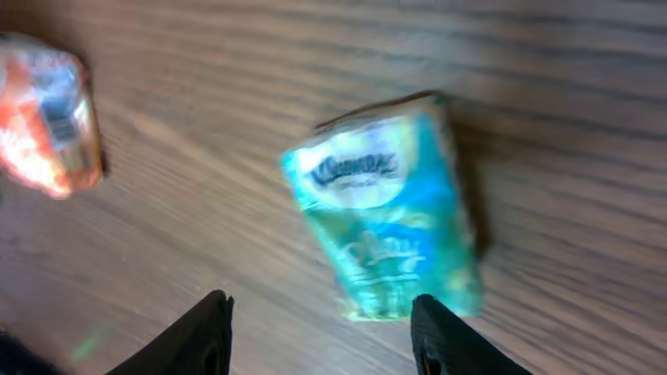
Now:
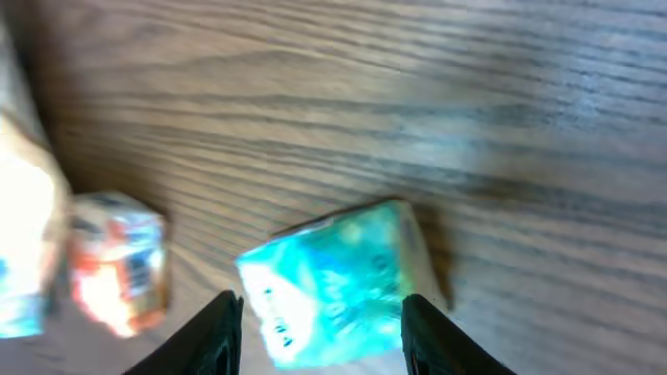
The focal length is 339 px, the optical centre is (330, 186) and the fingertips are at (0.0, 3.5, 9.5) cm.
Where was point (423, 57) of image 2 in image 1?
out of view
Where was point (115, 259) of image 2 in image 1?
[22, 105]
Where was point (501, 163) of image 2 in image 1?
out of view
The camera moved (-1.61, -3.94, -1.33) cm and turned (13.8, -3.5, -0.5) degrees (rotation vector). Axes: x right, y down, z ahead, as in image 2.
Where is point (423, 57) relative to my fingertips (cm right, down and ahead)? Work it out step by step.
Match in image 1: out of view, so can't triangulate
Estimated depth ≈ 12.4 cm
Right of the camera = (x − centre x) × depth ÷ focal length = (423 − 330) × 12.4 ÷ 339 = 3.4 cm
Down from the camera = (y − centre y) × depth ÷ focal length = (57 − 186) × 12.4 ÷ 339 = -4.7 cm
Offset = (right, down, depth) − fingertips = (3.4, -4.7, 12.4) − (0.0, 3.5, 9.5) = (3.4, -8.2, 2.9) cm
Between the fingers? no
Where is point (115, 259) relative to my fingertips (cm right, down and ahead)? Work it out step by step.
Match in image 1: (22, 105)
Lens distortion: small
Without the rotation = (22, 105) rotated by (-13.8, 3.5, 0.5) degrees = (66, 188)
Shift in y = 188 − 259 = -71 px
Pixels from centre = 188 − 186 = 2 px
Depth = (focal length × move down − pixels from centre × move ahead) ÷ shift = (339 × (-3.94) − 2 × (-1.33)) ÷ (-71) = (-1335.66 − (-2.66)) ÷ (-71) = -1333 ÷ (-71) = 18.8 cm
Right of the camera ≈ -12.0 cm
Down from the camera ≈ 4.2 cm
Offset = (right, down, depth) − fingertips = (-12.0, 4.2, 18.8) − (0.0, 3.5, 9.5) = (-12.0, 0.7, 9.3) cm
Between the fingers? no
